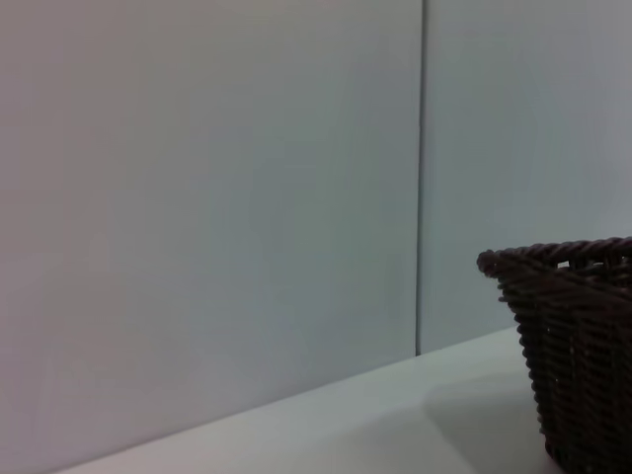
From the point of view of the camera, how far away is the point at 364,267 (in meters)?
0.516

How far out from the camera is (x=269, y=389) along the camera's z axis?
0.490 metres

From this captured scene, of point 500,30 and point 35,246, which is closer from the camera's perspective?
point 35,246

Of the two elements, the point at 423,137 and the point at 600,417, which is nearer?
the point at 600,417

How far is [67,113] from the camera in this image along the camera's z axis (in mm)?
370

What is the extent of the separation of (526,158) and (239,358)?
0.339m

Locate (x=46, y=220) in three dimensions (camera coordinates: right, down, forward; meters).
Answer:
(-0.163, -0.012, 0.376)

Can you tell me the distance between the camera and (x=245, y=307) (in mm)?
463

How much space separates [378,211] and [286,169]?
0.321 feet

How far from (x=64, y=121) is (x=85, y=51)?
0.146ft

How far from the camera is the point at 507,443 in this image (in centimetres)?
43.8

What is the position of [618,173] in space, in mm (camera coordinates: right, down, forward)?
(342, -73, 672)

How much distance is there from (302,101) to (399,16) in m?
0.110

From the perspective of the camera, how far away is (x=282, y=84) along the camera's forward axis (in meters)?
0.441

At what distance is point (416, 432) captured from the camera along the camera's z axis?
45.4 cm

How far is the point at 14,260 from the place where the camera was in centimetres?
37.1

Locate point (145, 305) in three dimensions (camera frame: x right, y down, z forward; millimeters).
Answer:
(-114, 46, 420)

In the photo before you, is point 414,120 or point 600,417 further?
point 414,120

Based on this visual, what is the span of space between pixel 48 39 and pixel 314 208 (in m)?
0.219

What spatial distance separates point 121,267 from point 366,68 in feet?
0.789

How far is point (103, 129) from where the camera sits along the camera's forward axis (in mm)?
383
